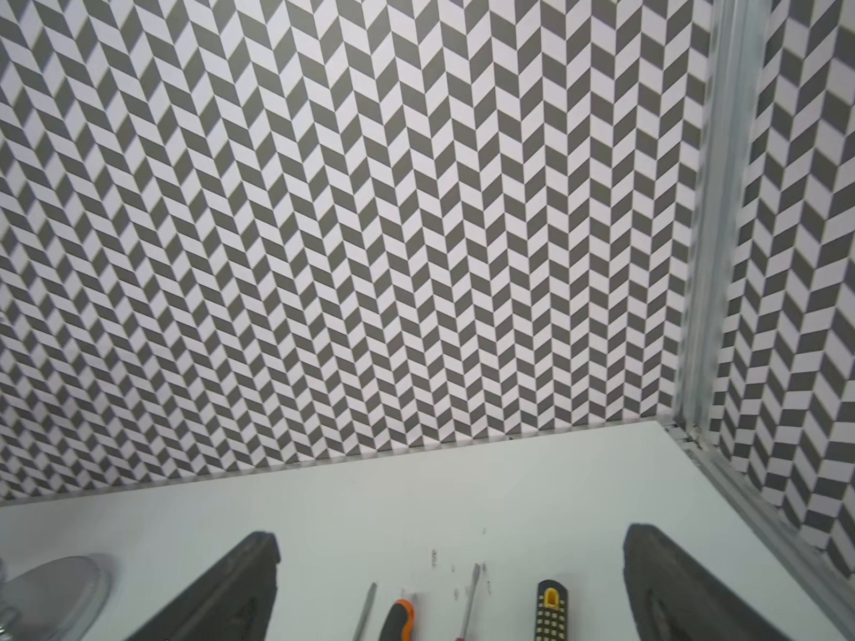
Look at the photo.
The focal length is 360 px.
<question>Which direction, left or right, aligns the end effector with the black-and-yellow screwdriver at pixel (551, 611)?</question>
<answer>Pretty sure it's right.</answer>
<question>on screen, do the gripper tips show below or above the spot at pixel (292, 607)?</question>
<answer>The gripper tips appear above the spot at pixel (292, 607) in the picture.</answer>
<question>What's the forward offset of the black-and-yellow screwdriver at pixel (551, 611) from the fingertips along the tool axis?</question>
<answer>Roughly 9.6 cm ahead of the tips.</answer>
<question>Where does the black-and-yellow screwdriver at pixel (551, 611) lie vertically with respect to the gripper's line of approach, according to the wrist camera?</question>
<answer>Moving 21.2 cm down aligns it.</answer>
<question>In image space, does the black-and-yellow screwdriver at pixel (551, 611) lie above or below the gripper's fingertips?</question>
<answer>In the image, the black-and-yellow screwdriver at pixel (551, 611) is below the gripper's fingertips.</answer>
